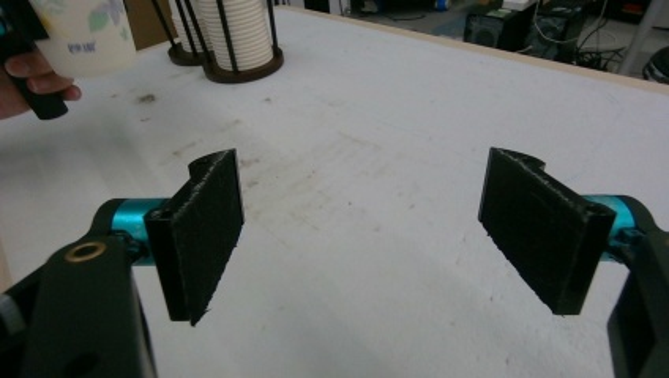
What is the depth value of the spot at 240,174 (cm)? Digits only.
29.0
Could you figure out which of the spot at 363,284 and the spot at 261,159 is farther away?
spot at 261,159
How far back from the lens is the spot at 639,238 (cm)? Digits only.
7.3
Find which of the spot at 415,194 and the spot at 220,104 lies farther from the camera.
spot at 220,104
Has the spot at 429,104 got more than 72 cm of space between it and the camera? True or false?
False.
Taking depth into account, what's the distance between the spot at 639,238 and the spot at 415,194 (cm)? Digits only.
18.0
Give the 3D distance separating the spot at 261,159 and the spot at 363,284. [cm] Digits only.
15.3
